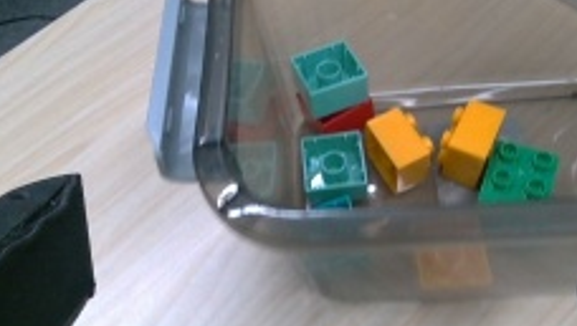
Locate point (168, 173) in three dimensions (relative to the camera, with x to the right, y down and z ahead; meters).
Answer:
(-0.043, 0.004, 0.196)

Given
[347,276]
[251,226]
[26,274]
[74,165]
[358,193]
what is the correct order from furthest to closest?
1. [74,165]
2. [358,193]
3. [347,276]
4. [251,226]
5. [26,274]

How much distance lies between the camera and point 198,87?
20.2 centimetres

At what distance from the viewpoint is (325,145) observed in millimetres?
288

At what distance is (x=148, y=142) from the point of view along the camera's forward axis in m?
0.341

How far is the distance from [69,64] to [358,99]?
0.699ft

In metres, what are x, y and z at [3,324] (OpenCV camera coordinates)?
(-0.036, 0.021, 0.069)

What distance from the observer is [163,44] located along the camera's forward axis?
21.2cm

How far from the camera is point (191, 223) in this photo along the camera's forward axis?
30.8cm

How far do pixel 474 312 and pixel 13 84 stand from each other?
329mm

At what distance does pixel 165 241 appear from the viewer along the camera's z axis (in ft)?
1.000

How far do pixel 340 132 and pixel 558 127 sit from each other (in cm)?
12.3

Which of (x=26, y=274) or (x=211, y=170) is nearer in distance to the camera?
(x=26, y=274)

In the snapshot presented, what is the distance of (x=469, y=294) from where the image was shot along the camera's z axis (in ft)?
0.872

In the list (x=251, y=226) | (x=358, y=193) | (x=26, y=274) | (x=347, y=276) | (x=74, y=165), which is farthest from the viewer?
(x=74, y=165)

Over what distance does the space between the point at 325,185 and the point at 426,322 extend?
0.082 metres

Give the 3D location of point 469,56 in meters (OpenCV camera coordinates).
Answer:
(0.111, -0.065, 0.339)

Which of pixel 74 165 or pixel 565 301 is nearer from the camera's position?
pixel 565 301

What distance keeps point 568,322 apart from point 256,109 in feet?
0.579

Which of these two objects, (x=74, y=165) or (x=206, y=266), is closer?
(x=206, y=266)

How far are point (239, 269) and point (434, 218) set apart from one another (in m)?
0.158

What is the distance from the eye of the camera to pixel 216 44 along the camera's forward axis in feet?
0.664

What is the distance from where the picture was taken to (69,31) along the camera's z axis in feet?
1.314
